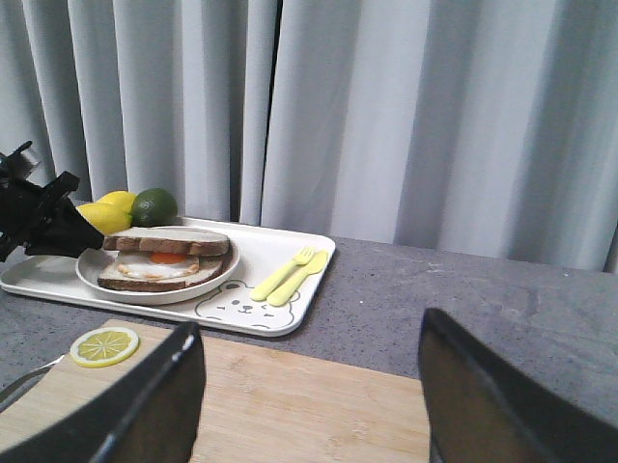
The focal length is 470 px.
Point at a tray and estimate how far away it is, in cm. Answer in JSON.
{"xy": [45, 277], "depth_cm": 59.9}
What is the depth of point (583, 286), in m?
0.644
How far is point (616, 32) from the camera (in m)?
0.614
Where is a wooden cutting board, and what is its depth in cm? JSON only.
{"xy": [277, 405], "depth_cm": 38.9}
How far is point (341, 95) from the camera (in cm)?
74.9
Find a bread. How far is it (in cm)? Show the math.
Position in the image: (149, 240)
Edges: (105, 238), (229, 244)
Apparent size = √((229 − 105)² + (244 − 238)²) = 124 px
True size ≈ 14.6 cm
Depth = focal length × true size / apparent size = 470 × 14.6 / 124 = 55.3 cm
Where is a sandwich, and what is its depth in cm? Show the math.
Position in the image: (157, 259)
Edges: (115, 259), (228, 261)
Apparent size = √((228 − 115)² + (261 − 259)²) = 113 px
True size ≈ 13.8 cm
Depth = focal length × true size / apparent size = 470 × 13.8 / 113 = 57.4 cm
